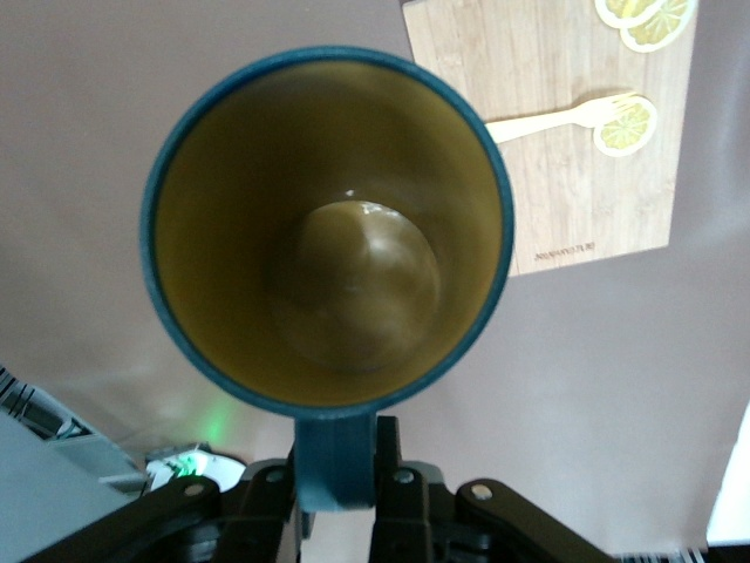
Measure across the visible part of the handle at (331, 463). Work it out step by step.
Actual span ≈ 1.9 cm
Edge pixels: (294, 467), (372, 460)
Apparent span = √((372 - 294)² + (467 - 460)²) = 78 px
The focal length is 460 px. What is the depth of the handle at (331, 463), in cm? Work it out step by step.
Distance from the camera = focal length × actual span / apparent span = 460 × 1.9 / 78 = 11.2 cm
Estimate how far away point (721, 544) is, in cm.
113.9
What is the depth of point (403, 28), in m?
0.411
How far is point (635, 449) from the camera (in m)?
0.863
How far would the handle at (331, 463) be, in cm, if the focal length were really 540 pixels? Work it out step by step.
Distance from the camera = focal length × actual span / apparent span = 540 × 1.9 / 78 = 13.2 cm
